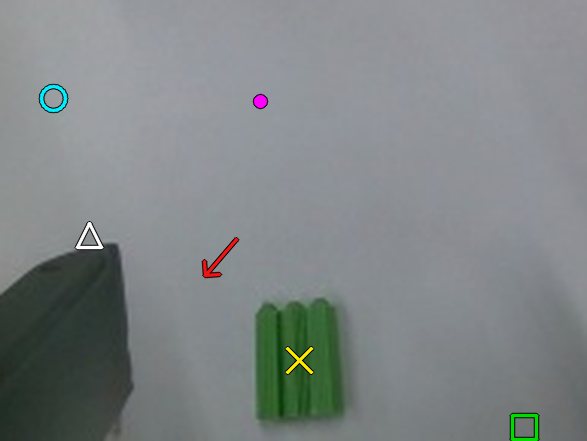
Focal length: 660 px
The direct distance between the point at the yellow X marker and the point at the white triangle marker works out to 7 centimetres.
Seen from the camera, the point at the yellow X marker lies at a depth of 15 centimetres.
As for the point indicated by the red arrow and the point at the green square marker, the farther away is the point indicated by the red arrow.
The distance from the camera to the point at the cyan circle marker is 19 centimetres.
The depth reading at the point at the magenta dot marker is 17 centimetres.
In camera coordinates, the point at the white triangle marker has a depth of 17 centimetres.
